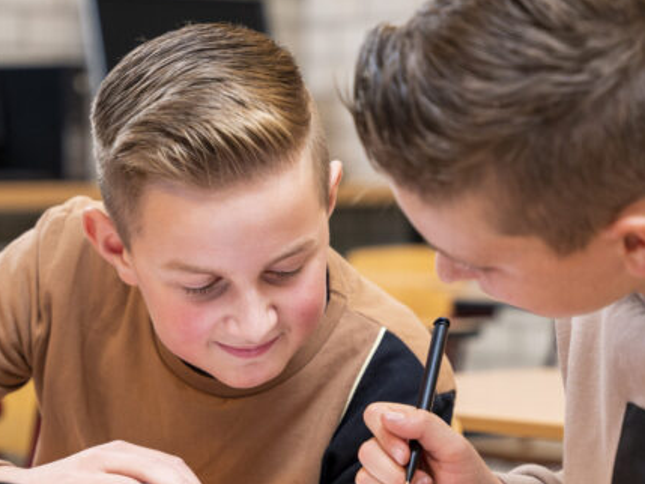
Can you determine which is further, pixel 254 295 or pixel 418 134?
pixel 254 295

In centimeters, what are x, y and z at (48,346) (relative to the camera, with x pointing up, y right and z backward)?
(-11, -28, -154)

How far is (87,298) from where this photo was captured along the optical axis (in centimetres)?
154

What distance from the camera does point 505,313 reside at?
5747 mm

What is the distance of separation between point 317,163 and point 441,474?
0.33m

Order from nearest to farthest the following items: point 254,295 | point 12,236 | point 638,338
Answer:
point 638,338 → point 254,295 → point 12,236

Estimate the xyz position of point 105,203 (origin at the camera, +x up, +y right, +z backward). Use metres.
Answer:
(0.04, -0.20, -1.40)

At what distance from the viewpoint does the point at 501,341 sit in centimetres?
595

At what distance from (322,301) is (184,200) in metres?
0.16

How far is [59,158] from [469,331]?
258 cm

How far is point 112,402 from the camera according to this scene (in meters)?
1.52

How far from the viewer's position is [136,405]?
1499 millimetres

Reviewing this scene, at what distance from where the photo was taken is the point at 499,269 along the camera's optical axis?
3.10 ft

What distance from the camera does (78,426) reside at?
1527mm

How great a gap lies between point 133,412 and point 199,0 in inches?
174

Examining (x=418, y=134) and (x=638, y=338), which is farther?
(x=638, y=338)

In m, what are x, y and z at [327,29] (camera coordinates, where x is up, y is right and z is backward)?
(0.89, 0.02, -6.45)

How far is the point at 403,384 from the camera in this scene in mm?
1448

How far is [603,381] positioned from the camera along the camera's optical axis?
113 cm

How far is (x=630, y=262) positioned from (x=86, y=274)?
744mm

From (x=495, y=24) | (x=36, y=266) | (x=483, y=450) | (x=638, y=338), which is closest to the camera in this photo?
(x=495, y=24)

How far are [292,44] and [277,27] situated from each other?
3.6 inches

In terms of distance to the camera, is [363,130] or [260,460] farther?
[260,460]
